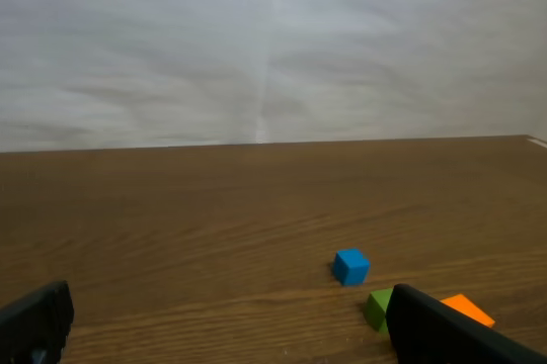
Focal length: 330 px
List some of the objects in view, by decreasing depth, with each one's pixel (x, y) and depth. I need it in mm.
blue cube: [350, 267]; 337 mm
green cube: [376, 305]; 297 mm

